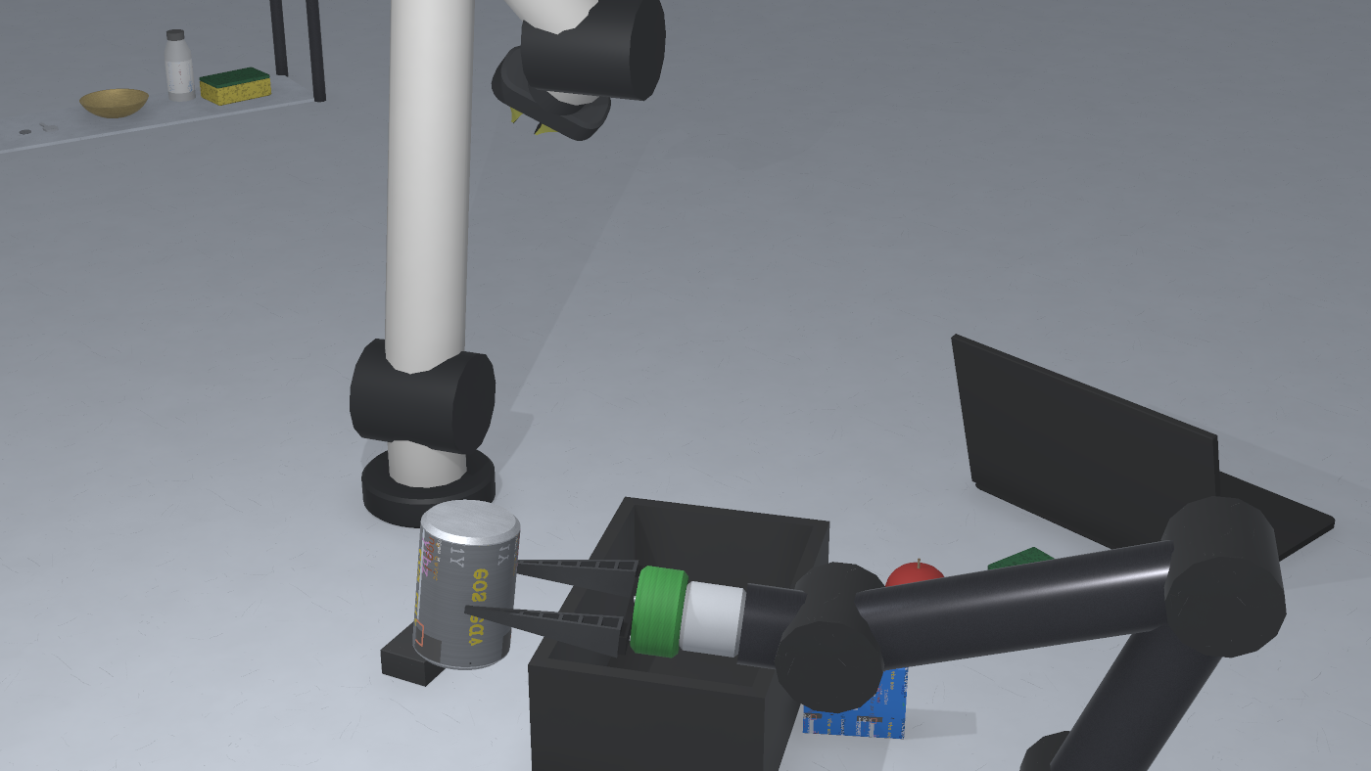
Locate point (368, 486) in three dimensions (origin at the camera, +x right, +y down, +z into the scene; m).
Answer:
(-0.337, 0.108, 2.068)

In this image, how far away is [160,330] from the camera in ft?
8.29

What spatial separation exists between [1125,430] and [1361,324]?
2.655ft

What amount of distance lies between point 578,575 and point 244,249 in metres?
1.45

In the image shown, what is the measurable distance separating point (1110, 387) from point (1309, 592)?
1.605 feet

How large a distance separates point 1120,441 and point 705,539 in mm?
424

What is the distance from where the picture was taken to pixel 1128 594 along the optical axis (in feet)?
4.38

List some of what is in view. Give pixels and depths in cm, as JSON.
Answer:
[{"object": "laptop", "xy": [1098, 456], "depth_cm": 194.9}]

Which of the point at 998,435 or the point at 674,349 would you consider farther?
the point at 674,349

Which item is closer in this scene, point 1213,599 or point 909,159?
point 1213,599

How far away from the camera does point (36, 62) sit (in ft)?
12.04

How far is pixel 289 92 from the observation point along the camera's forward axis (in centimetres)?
347.6

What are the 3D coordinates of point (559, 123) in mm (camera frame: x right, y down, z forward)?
(-138, -287, 2130)

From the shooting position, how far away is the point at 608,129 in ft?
10.82

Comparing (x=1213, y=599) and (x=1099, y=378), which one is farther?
(x=1099, y=378)

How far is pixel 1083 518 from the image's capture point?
202.2 cm

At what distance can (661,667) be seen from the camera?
5.941 feet

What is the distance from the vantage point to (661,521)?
1854 millimetres
